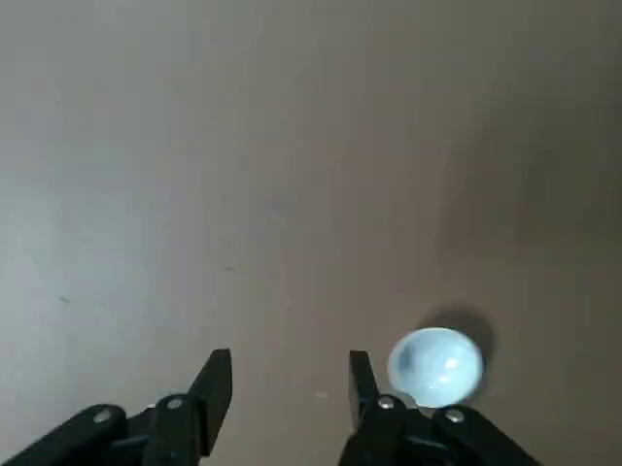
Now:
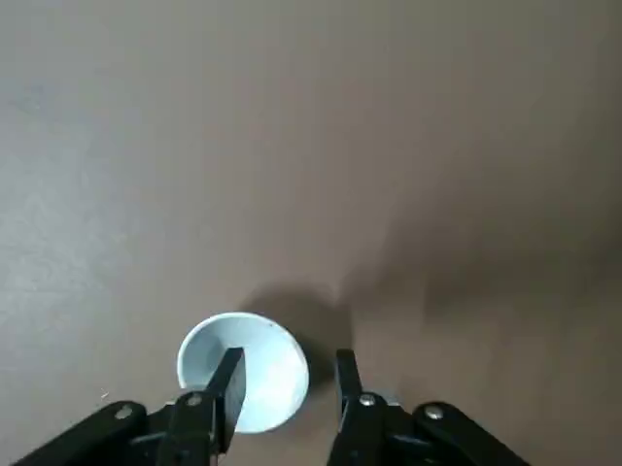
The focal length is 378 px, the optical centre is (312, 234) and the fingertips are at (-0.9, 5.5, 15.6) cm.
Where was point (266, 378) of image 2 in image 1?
[449, 370]
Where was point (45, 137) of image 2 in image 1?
[283, 227]
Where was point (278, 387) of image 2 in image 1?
[462, 374]
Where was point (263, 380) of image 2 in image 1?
[450, 370]
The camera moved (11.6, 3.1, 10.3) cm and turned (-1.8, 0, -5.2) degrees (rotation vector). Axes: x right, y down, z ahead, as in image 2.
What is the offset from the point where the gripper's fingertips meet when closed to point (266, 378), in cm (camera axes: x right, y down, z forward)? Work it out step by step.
In image 1: (449, 370)
Lens distortion: small
Corrected for the turn = (449, 370) rotated by (1.8, 0, 5.2) degrees = (435, 368)
Disparity in x = 435 - 266 = 169 px
Pixels from centre = 435 - 312 = 123 px
Depth = (focal length × move right - pixels from centre × move ahead) / disparity = (378 × 11.6 - 123 × 10.3) / 169 = (4384.8 - 1266.9) / 169 = 3117.9 / 169 = 18.4 cm
Right of the camera = (x - centre x) × depth / focal length = (266 - 312) × 18.4 / 378 = -2.2 cm
Down from the camera = (y - centre y) × depth / focal length = (378 - 234) × 18.4 / 378 = 7.0 cm
Offset = (right, down, depth) - fingertips = (-2.2, 7.0, 18.4) - (-0.9, 5.5, 15.6) = (-1.3, 1.5, 2.8) cm
Between the fingers? no
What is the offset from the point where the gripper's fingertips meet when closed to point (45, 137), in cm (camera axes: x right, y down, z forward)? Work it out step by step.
In image 1: (283, 227)
Lens distortion: small
Corrected for the turn = (283, 227) rotated by (1.8, 0, 5.2) degrees = (284, 213)
Disparity in x = 284 - 45 = 239 px
Pixels from centre = 284 - 312 = -28 px
Depth = (focal length × move right - pixels from centre × move ahead) / disparity = (378 × 11.6 - (-28) × 10.3) / 239 = (4384.8 - (-288.4)) / 239 = 4673.2 / 239 = 19.6 cm
Right of the camera ≈ -14.1 cm
Down from the camera ≈ -5.1 cm
Offset = (right, down, depth) - fingertips = (-14.1, -5.1, 19.6) - (-0.9, 5.5, 15.6) = (-13.2, -10.6, 4.0) cm
Between the fingers? no
